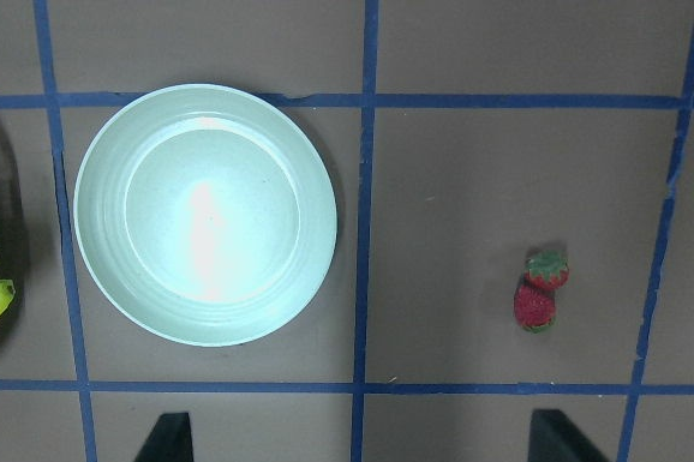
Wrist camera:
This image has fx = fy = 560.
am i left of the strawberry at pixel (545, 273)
yes
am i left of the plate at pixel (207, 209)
no
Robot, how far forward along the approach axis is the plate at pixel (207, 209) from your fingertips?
For the fingertips to be even with the plate at pixel (207, 209), the arm must advance 29.1 centimetres.
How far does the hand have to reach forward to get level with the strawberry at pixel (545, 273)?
The approach-axis offset between the TCP and the strawberry at pixel (545, 273) is 28.0 centimetres.
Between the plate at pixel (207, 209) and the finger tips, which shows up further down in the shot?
The finger tips are further down in the shot.
